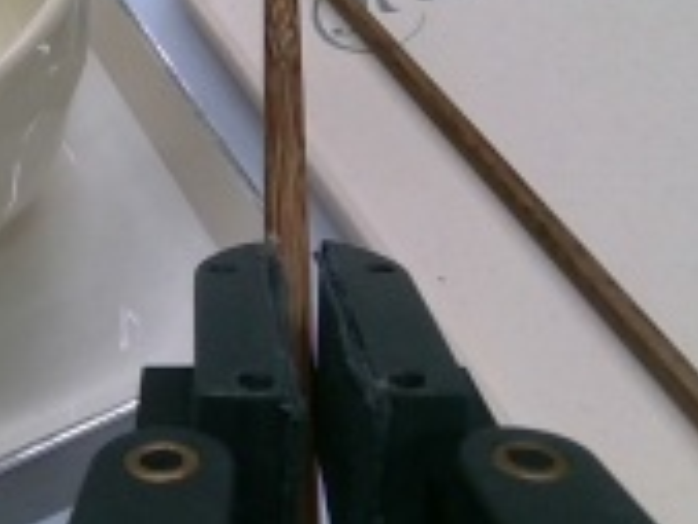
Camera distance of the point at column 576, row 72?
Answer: About 9.1 inches
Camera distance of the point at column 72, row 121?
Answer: About 8.1 inches
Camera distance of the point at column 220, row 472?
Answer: About 2.7 inches
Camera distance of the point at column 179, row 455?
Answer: About 2.8 inches
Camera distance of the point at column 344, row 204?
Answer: About 7.6 inches
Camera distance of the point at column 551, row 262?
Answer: About 7.8 inches
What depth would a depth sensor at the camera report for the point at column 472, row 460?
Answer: About 2.9 inches
